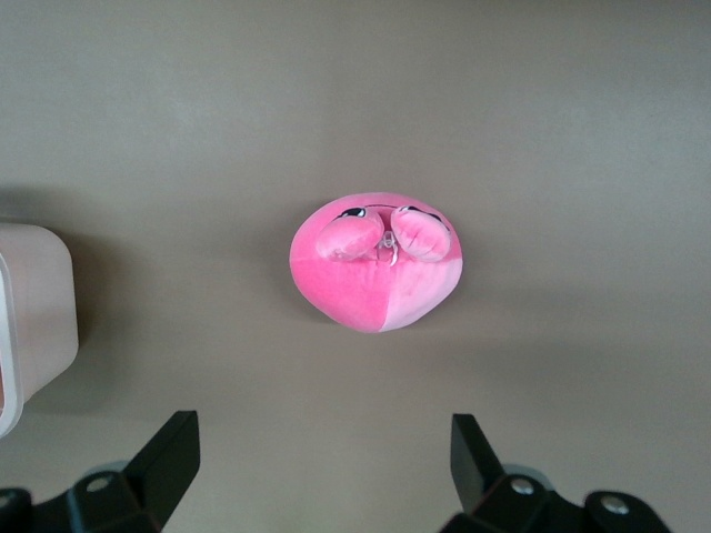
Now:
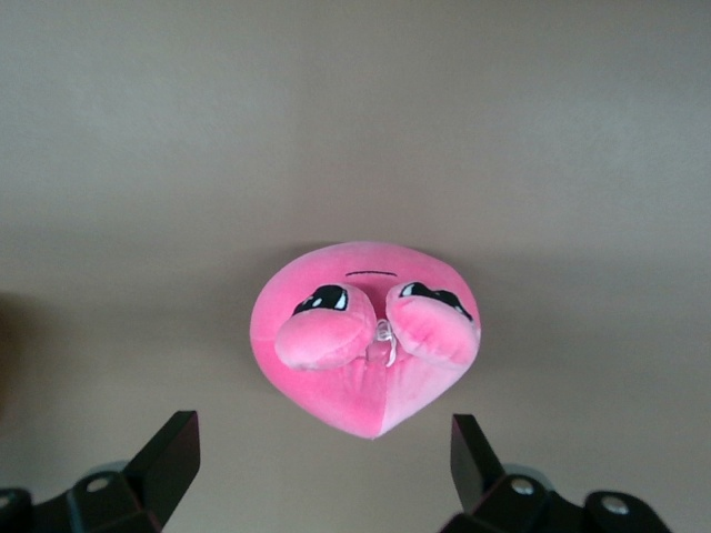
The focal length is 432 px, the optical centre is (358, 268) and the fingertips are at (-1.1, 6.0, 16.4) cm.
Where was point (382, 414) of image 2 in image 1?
[387, 303]
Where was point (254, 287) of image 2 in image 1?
[290, 232]
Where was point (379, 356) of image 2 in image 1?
[386, 258]
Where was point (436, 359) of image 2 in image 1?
[422, 250]
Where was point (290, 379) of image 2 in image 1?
[321, 284]
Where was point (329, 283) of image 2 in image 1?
[352, 208]
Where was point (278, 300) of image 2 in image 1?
[313, 228]
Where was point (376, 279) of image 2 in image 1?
[384, 209]
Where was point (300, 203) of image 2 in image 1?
[327, 168]
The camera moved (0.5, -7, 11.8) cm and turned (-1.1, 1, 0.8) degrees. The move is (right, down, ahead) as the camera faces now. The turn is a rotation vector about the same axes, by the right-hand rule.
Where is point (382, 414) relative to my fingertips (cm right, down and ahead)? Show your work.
Same point in image 1: (387, 303)
Lens distortion: small
With the camera's turn undone = (387, 303) rotated by (1.1, -1, -0.8) degrees = (380, 294)
Parallax in y = 294 - 414 = -120 px
Pixels from centre = 294 - 268 = 26 px
Depth = (focal length * move down - pixels from centre * move ahead) / parallax = (432 * (-7) - 26 * 11.8) / (-120) = (-3024 - 306.8) / (-120) = -3330.8 / (-120) = 27.8 cm
Right of the camera = (x - centre x) * depth / focal length = (382 - 358) * 27.8 / 432 = 1.5 cm
Down from the camera = (y - centre y) * depth / focal length = (414 - 268) * 27.8 / 432 = 9.4 cm
Offset = (right, down, depth) - fingertips = (1.5, 9.4, 27.8) - (-1.1, 6.0, 16.4) = (2.6, 3.4, 11.4) cm
Between the fingers? no
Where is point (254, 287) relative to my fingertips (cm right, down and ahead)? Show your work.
Same point in image 1: (290, 232)
Lens distortion: small
With the camera's turn undone = (290, 232) rotated by (1.1, -1, -0.8) degrees = (282, 225)
Parallax in y = 225 - 287 = -62 px
Pixels from centre = 225 - 268 = -43 px
Depth = (focal length * move down - pixels from centre * move ahead) / parallax = (432 * (-7) - (-43) * 11.8) / (-62) = (-3024 - (-507.4)) / (-62) = -2516.6 / (-62) = 40.6 cm
Right of the camera = (x - centre x) * depth / focal length = (254 - 358) * 40.6 / 432 = -9.8 cm
Down from the camera = (y - centre y) * depth / focal length = (287 - 268) * 40.6 / 432 = 1.8 cm
Offset = (right, down, depth) - fingertips = (-9.8, 1.8, 40.6) - (-1.1, 6.0, 16.4) = (-8.7, -4.2, 24.2) cm
Between the fingers? no
